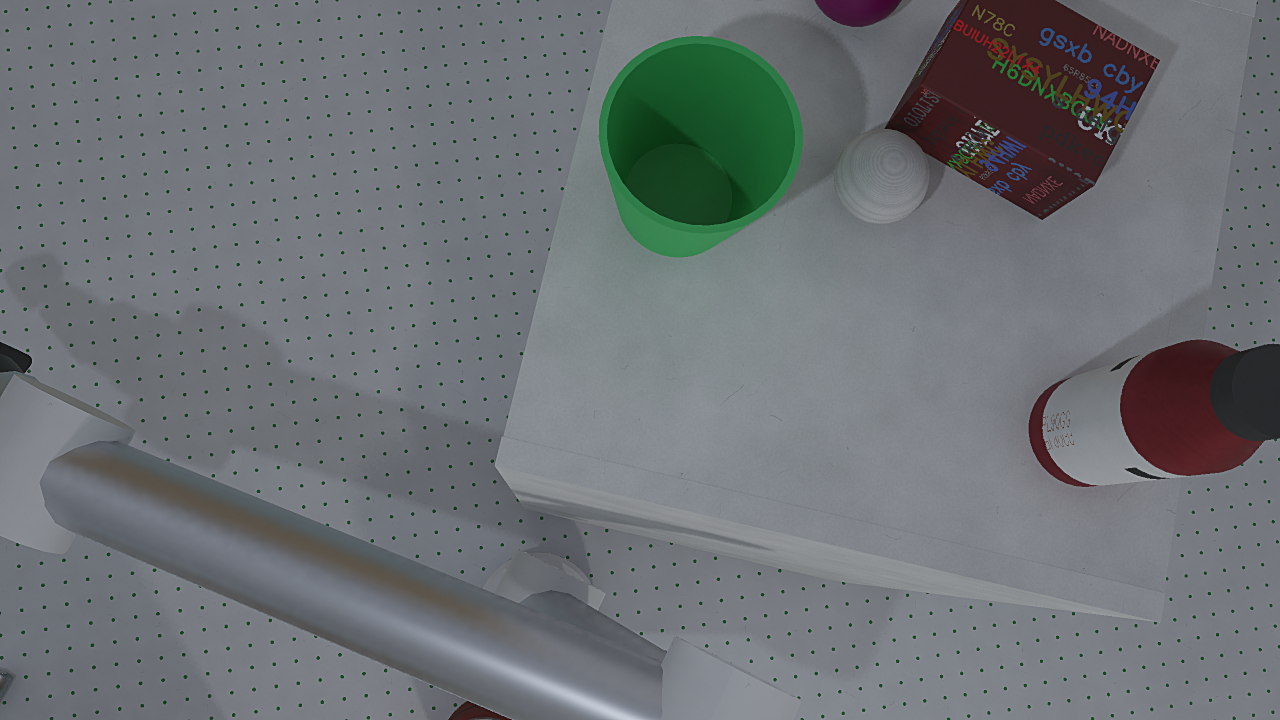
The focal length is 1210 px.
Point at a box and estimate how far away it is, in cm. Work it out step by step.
Position in the image: (1024, 99)
Edge pixels: (932, 43), (1114, 147)
Size in pixels = sqrt((1114 - 932)^2 + (147 - 43)^2) = 210 px
Real size: about 8.4 cm
Depth = focal length * real size / size in pixels = 1210 * 8.4 / 210 = 48.4 cm
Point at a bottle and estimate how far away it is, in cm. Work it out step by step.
Position in the image: (1159, 415)
Edge pixels: (1150, 352), (1163, 478)
Size in pixels = sqrt((1163 - 1150)^2 + (478 - 352)^2) = 127 px
Real size: about 4.7 cm
Depth = focal length * real size / size in pixels = 1210 * 4.7 / 127 = 44.8 cm
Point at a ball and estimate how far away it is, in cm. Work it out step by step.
Position in the image: (881, 176)
Edge pixels: (834, 176), (929, 176)
Size in pixels = 929 - 834 = 95 px
Real size: about 3.9 cm
Depth = focal length * real size / size in pixels = 1210 * 3.9 / 95 = 49.7 cm
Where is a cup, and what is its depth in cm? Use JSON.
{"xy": [697, 142], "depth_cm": 52.3}
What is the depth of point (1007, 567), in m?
0.513
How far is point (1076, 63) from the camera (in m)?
0.492
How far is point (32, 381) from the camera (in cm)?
77.7
